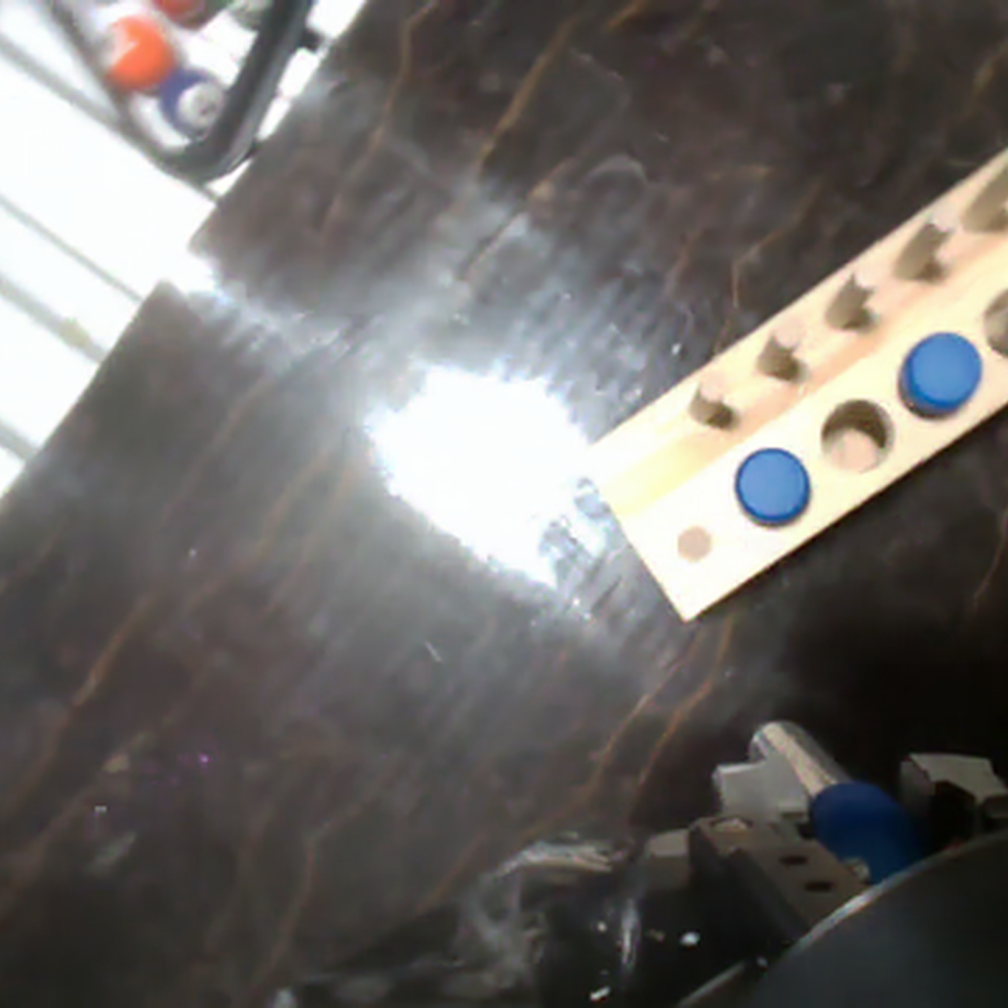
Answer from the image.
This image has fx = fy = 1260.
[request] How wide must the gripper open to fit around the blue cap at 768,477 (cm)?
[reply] 1.9
